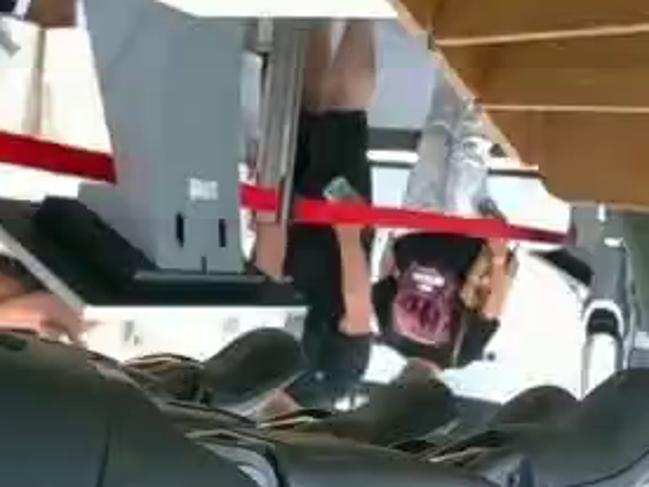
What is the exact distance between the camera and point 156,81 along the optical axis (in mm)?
1541

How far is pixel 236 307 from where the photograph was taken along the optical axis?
157.3 centimetres

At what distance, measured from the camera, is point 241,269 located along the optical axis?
1.648 meters

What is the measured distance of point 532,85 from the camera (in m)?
0.236
